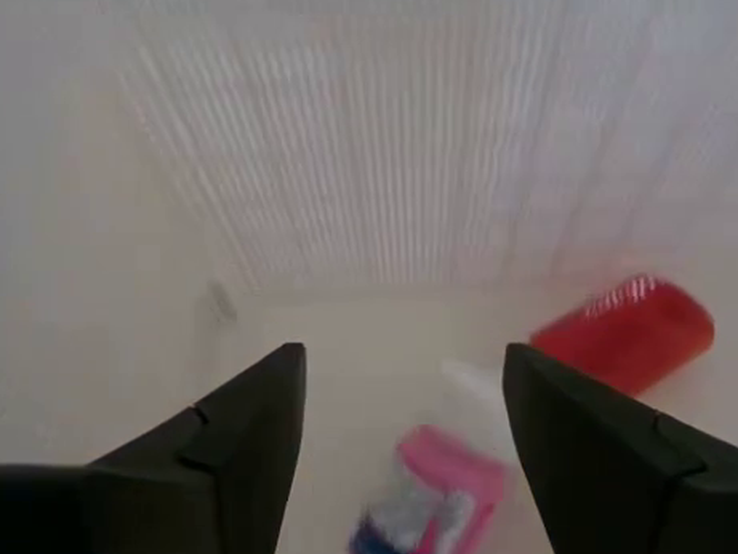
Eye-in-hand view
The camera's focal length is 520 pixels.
depth to point (343,474) (millimeters): 208
point (441,449) camera depth (millimeters): 208
point (705,442) range from camera (millimeters): 67
nearer the camera, point (412,529) or point (428,16): point (428,16)
camera depth of point (389,466) (millimeters): 209
point (653,356) distance from viewpoint (millimeters): 227
Euclidean point (412,529)–point (389,466) (millimeters): 25
